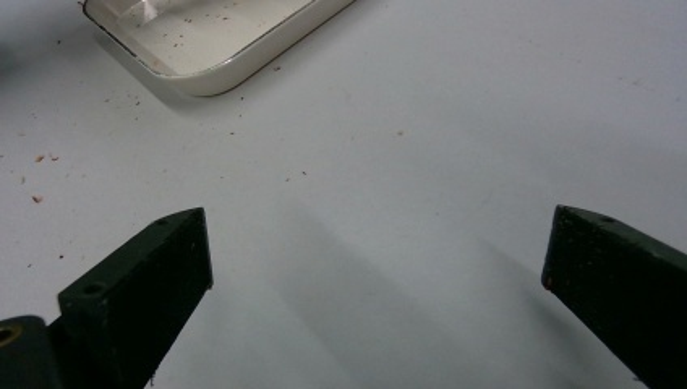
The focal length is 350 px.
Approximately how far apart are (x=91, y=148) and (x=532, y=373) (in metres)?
0.207

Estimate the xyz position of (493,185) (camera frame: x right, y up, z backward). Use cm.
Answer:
(5.4, 0.3, -12.7)

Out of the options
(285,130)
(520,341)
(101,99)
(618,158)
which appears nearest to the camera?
(520,341)

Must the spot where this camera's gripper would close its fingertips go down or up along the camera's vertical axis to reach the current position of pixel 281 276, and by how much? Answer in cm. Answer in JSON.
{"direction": "down", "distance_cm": 2.2}

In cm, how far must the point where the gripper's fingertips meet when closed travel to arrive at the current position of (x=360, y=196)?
2.2

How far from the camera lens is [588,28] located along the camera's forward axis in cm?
16.2

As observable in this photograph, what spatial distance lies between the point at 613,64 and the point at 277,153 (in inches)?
5.83

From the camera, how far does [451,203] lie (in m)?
0.126

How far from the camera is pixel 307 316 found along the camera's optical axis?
11.3 cm

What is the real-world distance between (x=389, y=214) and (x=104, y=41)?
0.755 feet

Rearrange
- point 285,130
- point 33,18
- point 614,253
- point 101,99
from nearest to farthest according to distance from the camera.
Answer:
1. point 614,253
2. point 285,130
3. point 101,99
4. point 33,18

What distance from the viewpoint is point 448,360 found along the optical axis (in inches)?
3.93

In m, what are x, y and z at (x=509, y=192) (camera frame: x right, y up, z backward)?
(0.059, 0.001, -0.125)

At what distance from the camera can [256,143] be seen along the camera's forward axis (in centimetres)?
15.8

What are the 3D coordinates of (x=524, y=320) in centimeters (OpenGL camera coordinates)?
(5.3, -3.7, -10.2)

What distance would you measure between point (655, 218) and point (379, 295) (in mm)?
91

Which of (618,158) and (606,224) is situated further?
(618,158)

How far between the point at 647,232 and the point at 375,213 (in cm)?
8.6

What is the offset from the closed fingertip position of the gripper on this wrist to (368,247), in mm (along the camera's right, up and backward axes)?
(0, -12, -10)

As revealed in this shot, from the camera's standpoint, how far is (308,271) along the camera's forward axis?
0.398ft

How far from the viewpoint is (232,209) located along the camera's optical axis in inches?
5.54

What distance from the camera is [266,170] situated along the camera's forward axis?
14.8 cm

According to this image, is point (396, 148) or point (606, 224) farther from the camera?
point (396, 148)

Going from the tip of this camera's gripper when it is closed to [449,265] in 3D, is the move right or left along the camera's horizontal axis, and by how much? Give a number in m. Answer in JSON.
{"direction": "right", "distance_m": 0.026}

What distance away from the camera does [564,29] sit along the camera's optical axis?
16.5 centimetres

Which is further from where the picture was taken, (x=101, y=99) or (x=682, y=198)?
(x=101, y=99)

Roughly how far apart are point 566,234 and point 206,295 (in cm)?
11.1
